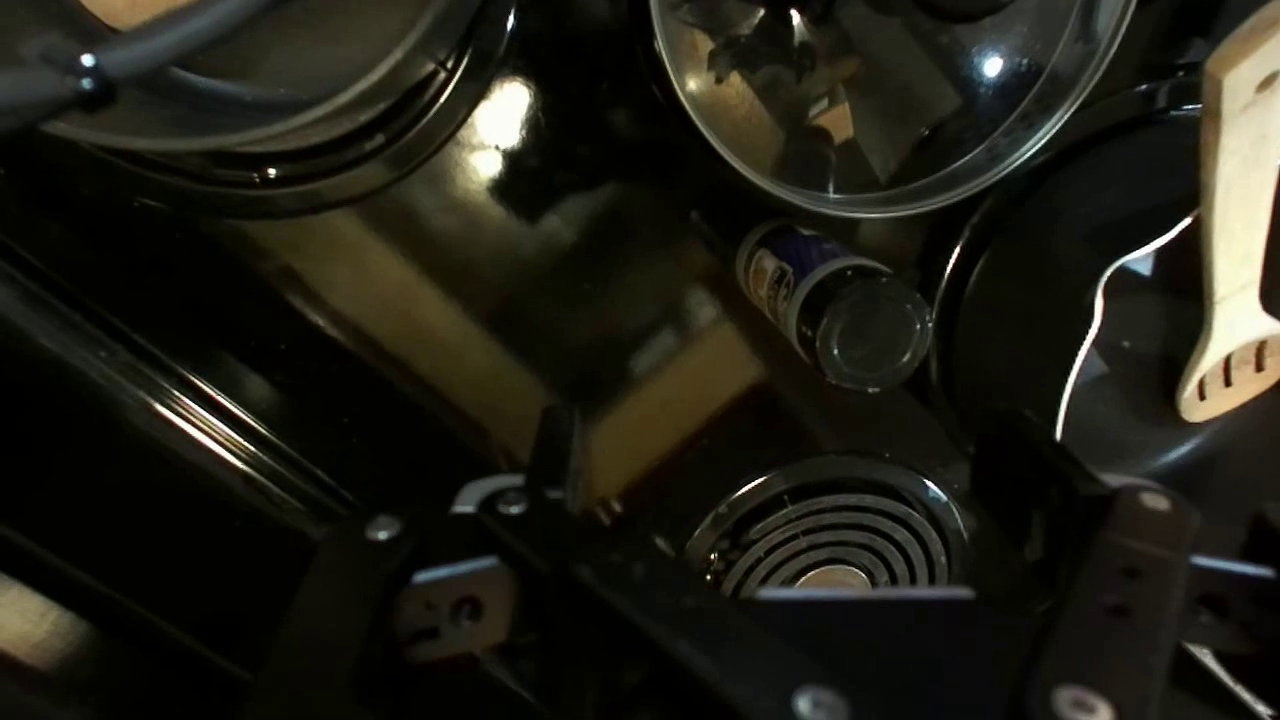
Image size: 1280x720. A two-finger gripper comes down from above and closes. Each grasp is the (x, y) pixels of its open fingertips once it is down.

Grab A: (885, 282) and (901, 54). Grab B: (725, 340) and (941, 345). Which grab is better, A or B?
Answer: B

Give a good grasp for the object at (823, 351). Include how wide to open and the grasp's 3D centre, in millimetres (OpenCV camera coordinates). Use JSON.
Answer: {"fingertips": [[784, 373], [899, 243]], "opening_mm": 65, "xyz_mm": [75, -20, 282]}

